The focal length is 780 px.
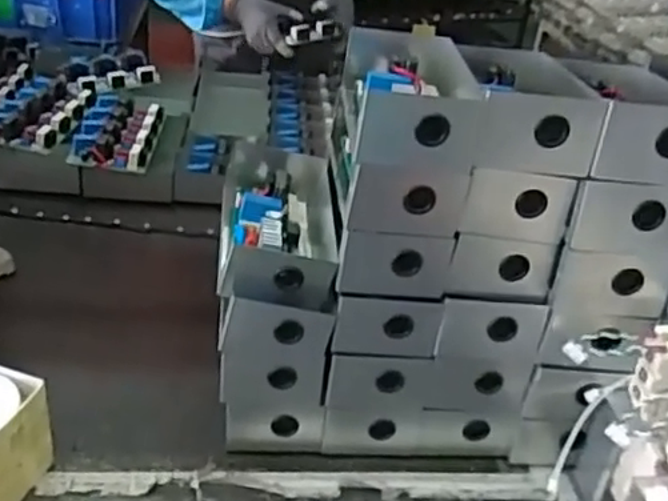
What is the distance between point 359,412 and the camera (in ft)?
2.758

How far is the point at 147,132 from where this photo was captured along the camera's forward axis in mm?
1338

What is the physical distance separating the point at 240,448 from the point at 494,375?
281 millimetres

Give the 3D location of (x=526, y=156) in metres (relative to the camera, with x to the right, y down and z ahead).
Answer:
(0.172, -0.085, 0.709)

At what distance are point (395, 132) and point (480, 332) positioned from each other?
0.807 ft

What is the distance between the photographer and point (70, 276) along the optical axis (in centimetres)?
112.1

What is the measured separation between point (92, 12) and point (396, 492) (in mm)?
1594

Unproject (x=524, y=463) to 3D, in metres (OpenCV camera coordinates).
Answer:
(0.216, 0.242, 0.908)

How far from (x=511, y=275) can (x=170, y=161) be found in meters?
0.727

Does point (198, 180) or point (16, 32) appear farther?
point (16, 32)

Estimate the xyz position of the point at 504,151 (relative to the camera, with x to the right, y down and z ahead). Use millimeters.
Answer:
(152, -89, 704)

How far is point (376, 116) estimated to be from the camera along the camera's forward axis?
0.668 metres

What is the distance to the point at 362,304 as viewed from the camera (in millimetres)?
771

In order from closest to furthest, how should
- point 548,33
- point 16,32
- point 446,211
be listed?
1. point 446,211
2. point 16,32
3. point 548,33

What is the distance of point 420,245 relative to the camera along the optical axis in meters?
0.749

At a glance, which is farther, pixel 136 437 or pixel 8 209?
pixel 8 209

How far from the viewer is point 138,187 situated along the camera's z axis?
1.276 metres

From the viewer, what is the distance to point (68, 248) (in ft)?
3.845

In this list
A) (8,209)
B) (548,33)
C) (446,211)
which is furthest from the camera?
(548,33)

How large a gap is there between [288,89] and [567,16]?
1.310 meters

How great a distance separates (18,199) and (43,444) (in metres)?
0.601

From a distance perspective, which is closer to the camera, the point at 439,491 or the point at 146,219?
the point at 439,491

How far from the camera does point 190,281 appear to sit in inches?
45.43
